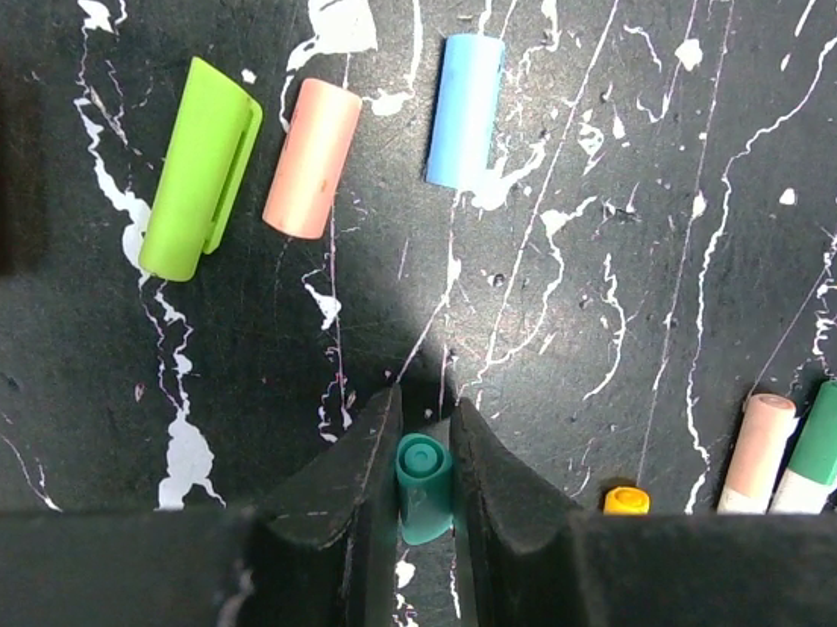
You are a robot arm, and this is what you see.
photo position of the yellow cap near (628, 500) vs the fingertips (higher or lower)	lower
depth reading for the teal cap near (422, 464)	12.7 centimetres
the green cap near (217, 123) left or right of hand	left
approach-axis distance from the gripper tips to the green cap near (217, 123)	1.9 centimetres
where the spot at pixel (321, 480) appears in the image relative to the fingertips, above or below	below
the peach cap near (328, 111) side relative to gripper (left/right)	left
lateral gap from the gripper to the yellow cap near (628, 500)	5.8 centimetres to the right
